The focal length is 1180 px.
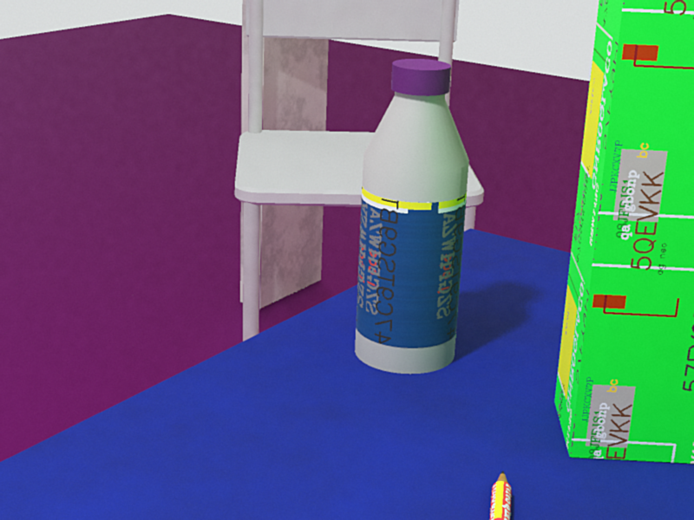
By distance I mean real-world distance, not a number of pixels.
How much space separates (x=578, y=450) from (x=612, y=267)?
0.09 metres

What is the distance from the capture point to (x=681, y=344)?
53.0cm

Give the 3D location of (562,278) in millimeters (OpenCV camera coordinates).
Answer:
(142, 12, 774)

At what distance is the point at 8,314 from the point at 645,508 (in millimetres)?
2293

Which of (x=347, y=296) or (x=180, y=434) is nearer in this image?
(x=180, y=434)

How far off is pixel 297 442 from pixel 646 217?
0.628 ft

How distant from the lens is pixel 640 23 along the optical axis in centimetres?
48.2

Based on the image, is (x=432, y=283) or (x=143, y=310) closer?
(x=432, y=283)

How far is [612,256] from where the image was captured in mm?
517

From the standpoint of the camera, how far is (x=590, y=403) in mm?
542

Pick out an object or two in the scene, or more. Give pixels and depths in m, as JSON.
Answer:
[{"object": "bottle", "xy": [412, 226], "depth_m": 0.602}]

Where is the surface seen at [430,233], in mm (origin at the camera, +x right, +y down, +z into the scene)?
(43, -14, 605)

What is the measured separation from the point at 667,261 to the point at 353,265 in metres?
2.48

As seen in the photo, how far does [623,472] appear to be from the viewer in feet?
1.78

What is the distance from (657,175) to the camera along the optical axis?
504mm

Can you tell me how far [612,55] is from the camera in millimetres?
497

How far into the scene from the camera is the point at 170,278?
2868 mm

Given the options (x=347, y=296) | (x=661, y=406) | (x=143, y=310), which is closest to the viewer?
(x=661, y=406)
